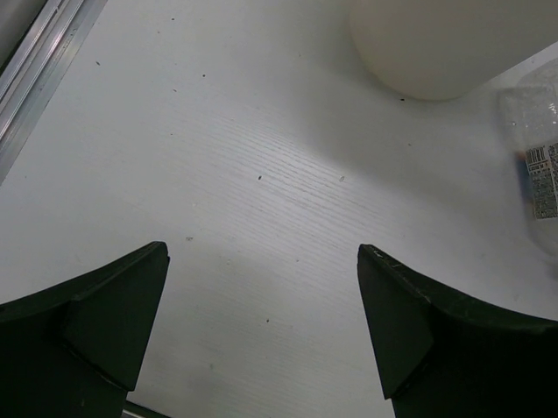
Which is at less depth: the surface at (521,22) or the surface at (65,395)?
(a) the surface at (65,395)
(b) the surface at (521,22)
-> (a) the surface at (65,395)
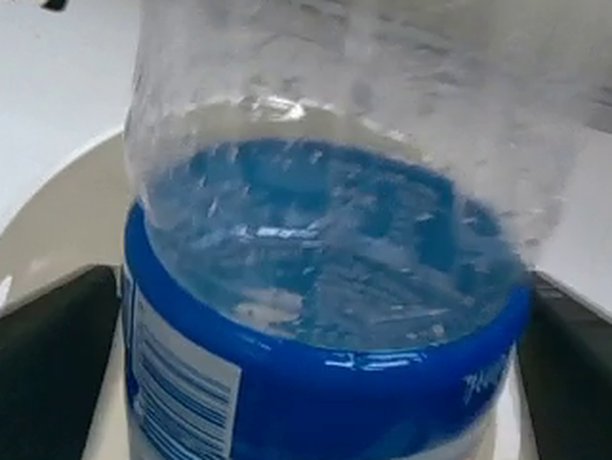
Which is at less depth: the surface at (439,340) or the surface at (580,270)?
(a) the surface at (580,270)
(b) the surface at (439,340)
-> (b) the surface at (439,340)
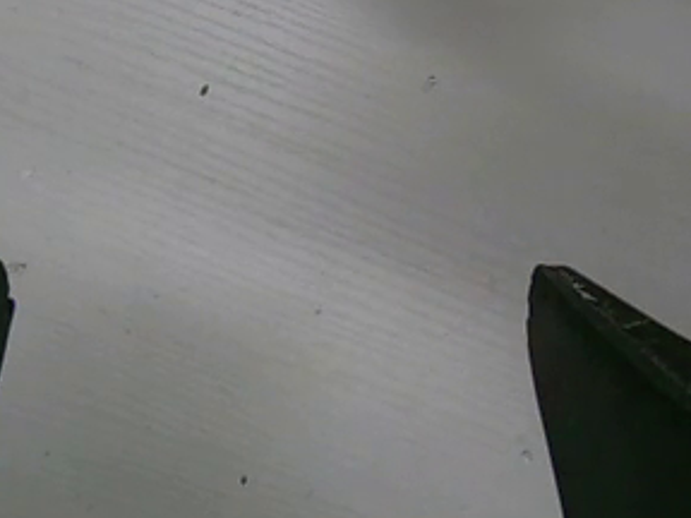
Which is at less depth: the surface at (589,413) or the surface at (589,116)?
(a) the surface at (589,116)
(b) the surface at (589,413)
-> (b) the surface at (589,413)
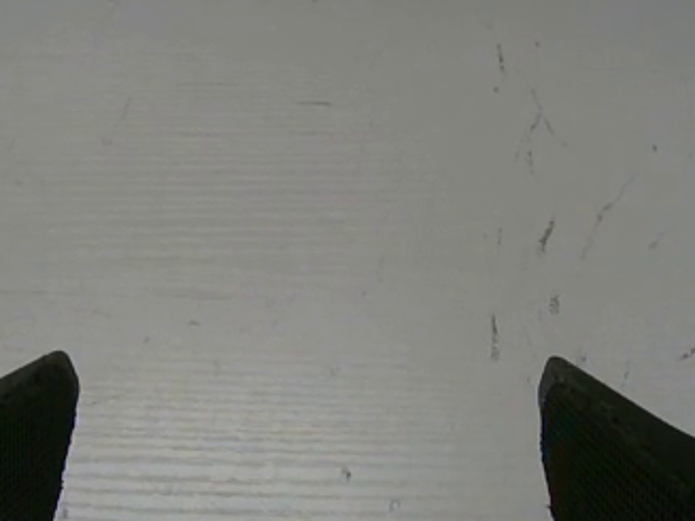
Which is at less depth: the surface at (611,24) or the surface at (96,188)?
(a) the surface at (611,24)
(b) the surface at (96,188)
-> (b) the surface at (96,188)
